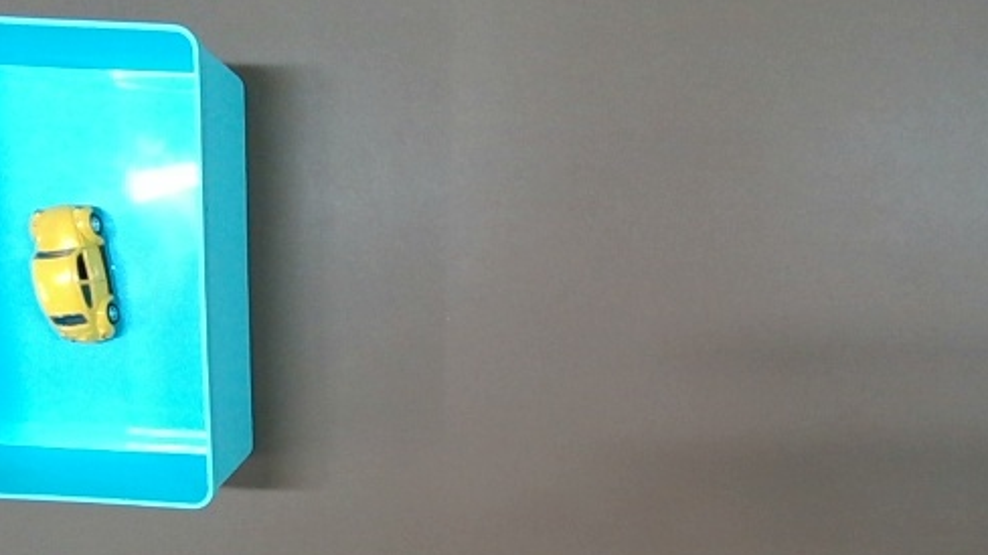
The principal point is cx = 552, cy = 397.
In the camera's frame, with x right, y up, z backward, what is the (x, y, z) position of the small yellow beetle-bodied toy car in cm? Answer: (-36.2, 9.7, -58.6)
